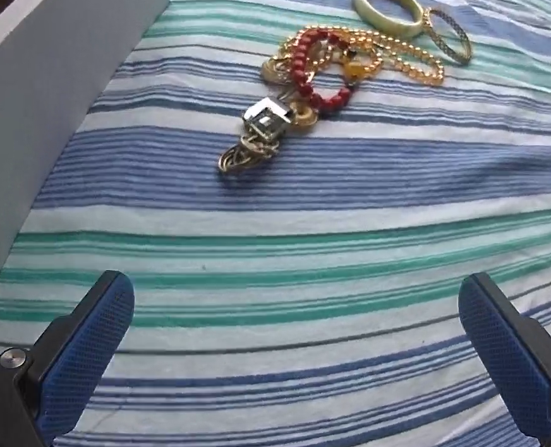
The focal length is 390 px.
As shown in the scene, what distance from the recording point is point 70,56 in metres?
0.167

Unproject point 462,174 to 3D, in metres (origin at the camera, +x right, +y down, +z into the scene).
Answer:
(0.133, -0.032, 0.254)

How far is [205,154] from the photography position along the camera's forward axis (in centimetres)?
22.1

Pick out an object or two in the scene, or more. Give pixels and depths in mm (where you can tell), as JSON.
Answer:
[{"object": "pale green bangle", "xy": [388, 9]}, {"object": "open white box", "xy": [0, 100], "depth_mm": 126}, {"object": "gold bead necklace", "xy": [398, 52]}, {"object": "striped cloth", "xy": [297, 238], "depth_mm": 213}, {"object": "red bead bracelet", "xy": [301, 77]}, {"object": "thin gold bangle", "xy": [448, 34]}]

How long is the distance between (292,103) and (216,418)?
192 mm

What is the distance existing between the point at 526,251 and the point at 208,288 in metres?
0.220

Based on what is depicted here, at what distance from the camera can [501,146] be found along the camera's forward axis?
0.911 feet

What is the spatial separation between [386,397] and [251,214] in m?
0.123

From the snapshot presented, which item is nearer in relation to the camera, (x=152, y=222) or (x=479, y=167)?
(x=152, y=222)

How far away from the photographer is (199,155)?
0.220m

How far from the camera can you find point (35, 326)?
6.43 inches

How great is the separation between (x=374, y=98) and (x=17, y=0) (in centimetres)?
23.8

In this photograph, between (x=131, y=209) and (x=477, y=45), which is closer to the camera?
(x=131, y=209)

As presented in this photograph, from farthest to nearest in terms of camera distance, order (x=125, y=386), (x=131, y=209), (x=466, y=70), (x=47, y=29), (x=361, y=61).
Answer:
(x=466, y=70) > (x=361, y=61) > (x=131, y=209) > (x=125, y=386) > (x=47, y=29)

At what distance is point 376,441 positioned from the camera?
0.176 meters

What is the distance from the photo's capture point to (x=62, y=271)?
177 mm

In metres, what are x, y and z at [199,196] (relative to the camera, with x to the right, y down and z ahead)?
(-0.042, -0.015, 0.212)

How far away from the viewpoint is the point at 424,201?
0.241m
